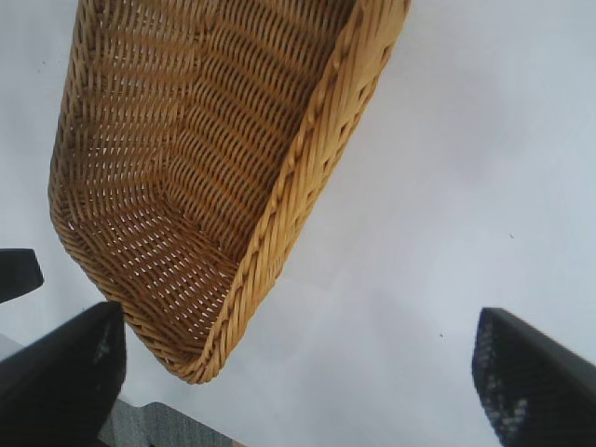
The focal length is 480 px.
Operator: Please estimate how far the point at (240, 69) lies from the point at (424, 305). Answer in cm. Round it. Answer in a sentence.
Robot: In the real scene, the point at (240, 69) and the point at (424, 305) are separated by 19cm, point to point.
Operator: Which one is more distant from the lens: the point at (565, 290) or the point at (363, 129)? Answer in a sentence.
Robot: Comparing how far the point at (565, 290) and the point at (363, 129) are from the camera, the farther is the point at (363, 129).
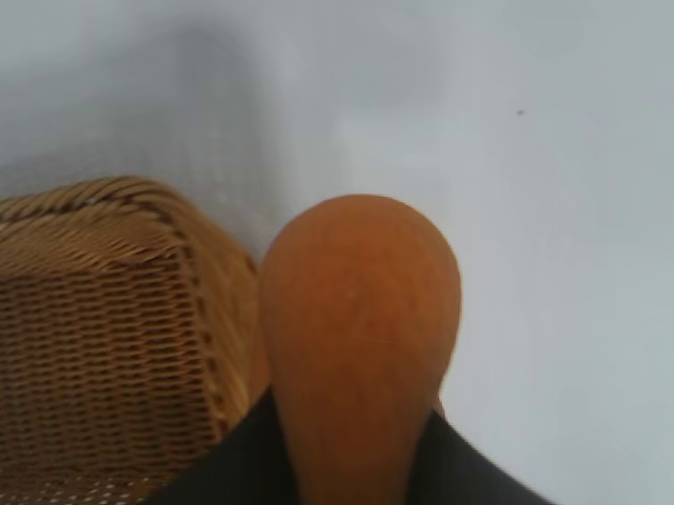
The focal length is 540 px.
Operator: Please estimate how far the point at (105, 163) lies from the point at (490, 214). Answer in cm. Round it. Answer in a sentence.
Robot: In the real scene, the point at (105, 163) and the point at (490, 214) are separated by 21cm, point to point.
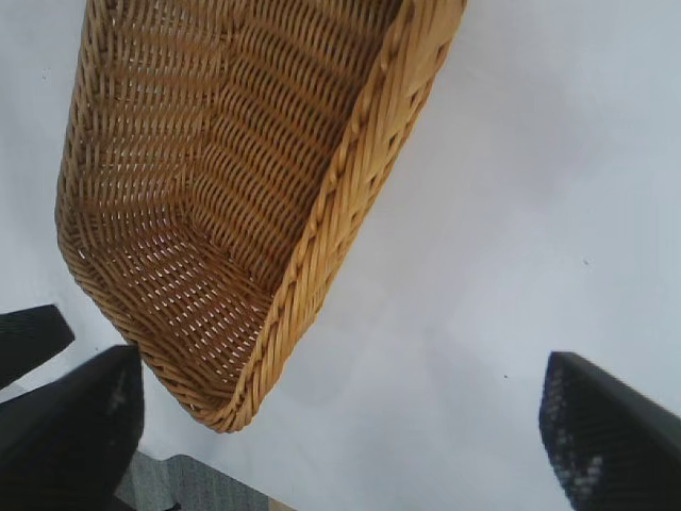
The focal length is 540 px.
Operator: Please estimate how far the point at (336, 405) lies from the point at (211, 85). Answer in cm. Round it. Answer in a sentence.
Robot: In the real scene, the point at (336, 405) and the point at (211, 85) are separated by 21cm, point to point.
